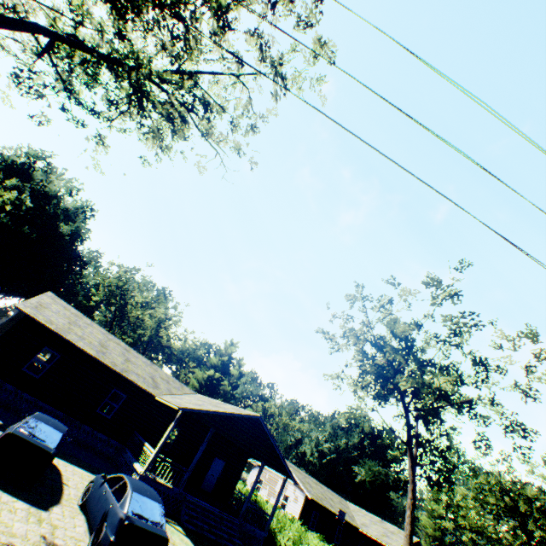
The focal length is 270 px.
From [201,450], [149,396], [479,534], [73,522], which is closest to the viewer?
[73,522]

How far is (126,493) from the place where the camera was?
28.9ft

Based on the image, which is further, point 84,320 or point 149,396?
point 84,320

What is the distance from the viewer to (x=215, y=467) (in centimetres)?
2202

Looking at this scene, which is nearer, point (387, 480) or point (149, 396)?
point (149, 396)

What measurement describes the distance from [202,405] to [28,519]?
11150 millimetres

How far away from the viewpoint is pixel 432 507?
257 feet

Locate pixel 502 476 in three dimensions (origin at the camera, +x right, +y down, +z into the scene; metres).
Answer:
(33.98, 30.07, 40.34)

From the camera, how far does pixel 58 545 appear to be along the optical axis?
288 inches

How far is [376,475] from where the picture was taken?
46781 millimetres

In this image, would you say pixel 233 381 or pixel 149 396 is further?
pixel 233 381

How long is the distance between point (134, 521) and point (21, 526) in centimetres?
274

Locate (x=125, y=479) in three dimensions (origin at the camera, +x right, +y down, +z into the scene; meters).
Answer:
(-5.15, 7.24, 9.55)

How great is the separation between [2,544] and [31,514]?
2025mm

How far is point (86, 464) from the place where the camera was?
1473 centimetres

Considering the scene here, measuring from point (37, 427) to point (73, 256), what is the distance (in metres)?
79.5

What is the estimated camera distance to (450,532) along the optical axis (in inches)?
2950

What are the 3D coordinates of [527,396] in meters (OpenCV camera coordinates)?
(17.16, 8.30, 18.39)

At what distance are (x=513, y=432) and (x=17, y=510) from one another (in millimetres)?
24242

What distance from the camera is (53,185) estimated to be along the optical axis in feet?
218

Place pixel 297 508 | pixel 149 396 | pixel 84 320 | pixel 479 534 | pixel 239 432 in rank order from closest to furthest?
1. pixel 239 432
2. pixel 149 396
3. pixel 84 320
4. pixel 297 508
5. pixel 479 534

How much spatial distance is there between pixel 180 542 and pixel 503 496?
4766 cm

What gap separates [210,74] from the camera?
13711 mm
